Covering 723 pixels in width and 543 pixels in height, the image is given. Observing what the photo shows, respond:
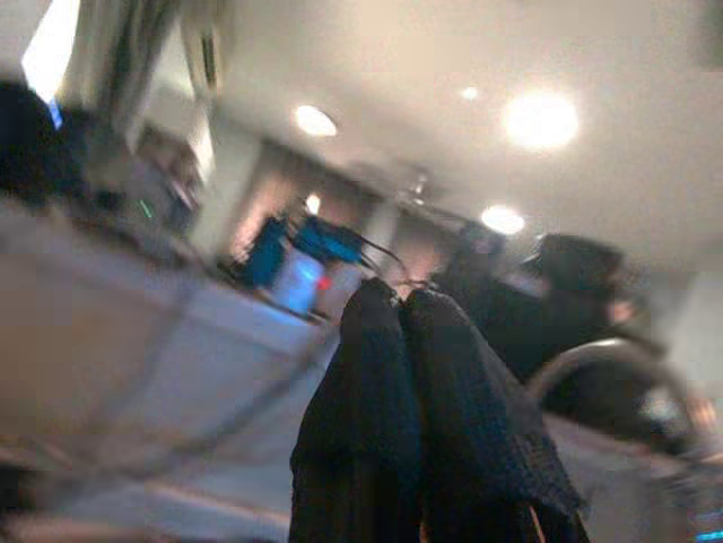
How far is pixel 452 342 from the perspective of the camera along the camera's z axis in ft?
0.23

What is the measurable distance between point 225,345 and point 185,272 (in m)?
0.08

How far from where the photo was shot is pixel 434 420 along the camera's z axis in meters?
0.06

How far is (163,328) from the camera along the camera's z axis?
0.42 m

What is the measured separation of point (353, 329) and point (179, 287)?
384 mm

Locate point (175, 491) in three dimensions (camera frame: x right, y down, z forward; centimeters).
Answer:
(-18.5, 21.3, 44.5)

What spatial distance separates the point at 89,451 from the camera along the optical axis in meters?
0.42

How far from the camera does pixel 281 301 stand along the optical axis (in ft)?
1.53

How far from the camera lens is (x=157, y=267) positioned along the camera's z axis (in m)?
0.41

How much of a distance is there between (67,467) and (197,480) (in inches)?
4.50

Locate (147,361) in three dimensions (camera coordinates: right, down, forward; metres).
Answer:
(-0.198, 0.081, 0.417)

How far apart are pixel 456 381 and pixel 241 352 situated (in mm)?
400

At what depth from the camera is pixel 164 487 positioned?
442 millimetres

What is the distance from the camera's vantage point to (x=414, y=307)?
83mm

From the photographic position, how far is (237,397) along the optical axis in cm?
44.5

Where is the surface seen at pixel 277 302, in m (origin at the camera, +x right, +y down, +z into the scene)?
(-0.088, 0.030, 0.461)
